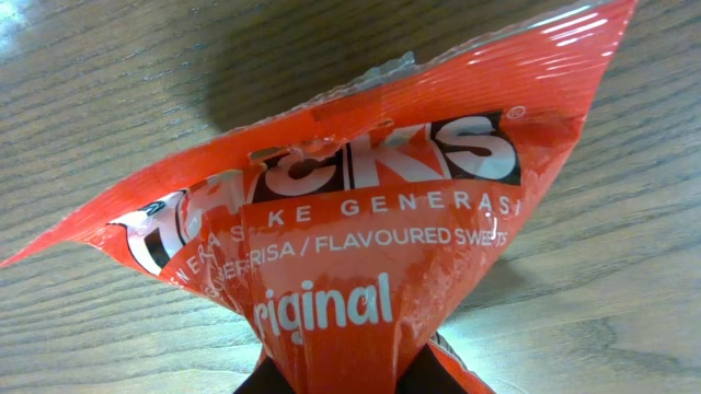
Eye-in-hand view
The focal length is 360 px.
lens-to-spot at pixel (675,89) distance (millimeters) ... 97
the spot at pixel (454,192) z-depth (millimeters) ... 73
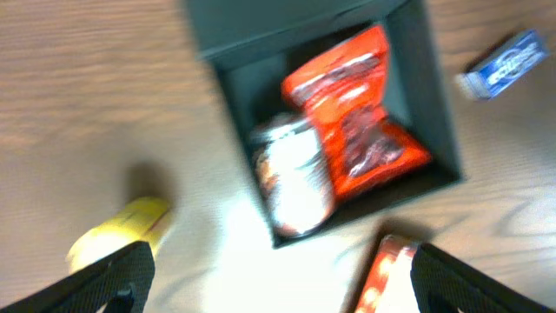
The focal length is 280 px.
lens-to-spot at pixel (263,174) distance (millimeters) ... 266
the spot at pixel (330,63) z-depth (millimeters) ... 276
